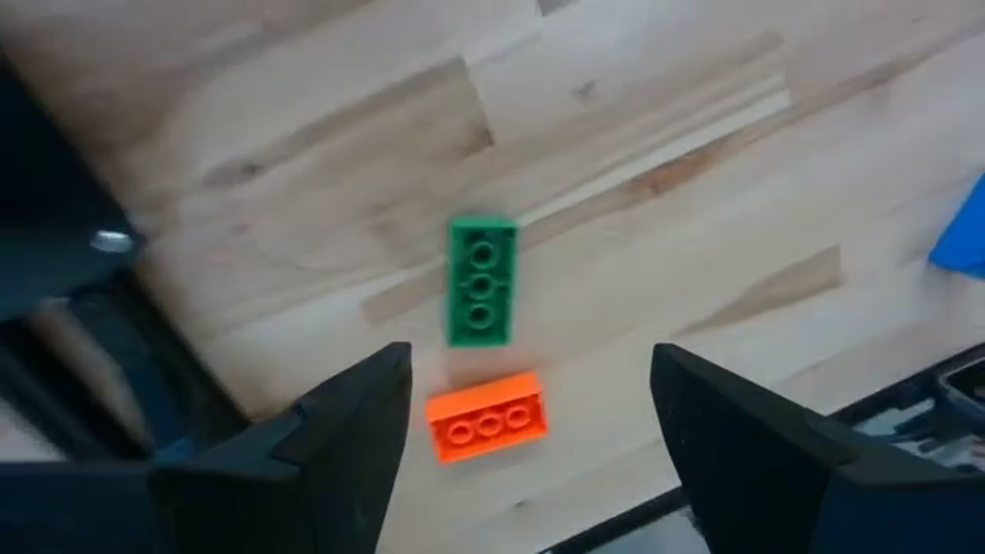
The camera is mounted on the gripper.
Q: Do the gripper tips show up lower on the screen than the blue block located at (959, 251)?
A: yes
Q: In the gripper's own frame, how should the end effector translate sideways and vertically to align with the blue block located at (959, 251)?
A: 27.1 cm right and 3.0 cm down
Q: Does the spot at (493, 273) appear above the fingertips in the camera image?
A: yes
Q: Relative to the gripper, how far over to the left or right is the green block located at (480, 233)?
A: 1.8 cm left
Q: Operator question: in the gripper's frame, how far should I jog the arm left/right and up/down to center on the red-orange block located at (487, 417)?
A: 1.6 cm left and 11.4 cm down
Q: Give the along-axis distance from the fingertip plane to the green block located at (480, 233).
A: 13.5 cm
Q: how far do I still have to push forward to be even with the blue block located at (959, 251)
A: 19.3 cm
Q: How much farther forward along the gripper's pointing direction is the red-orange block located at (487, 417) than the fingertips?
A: 14.4 cm
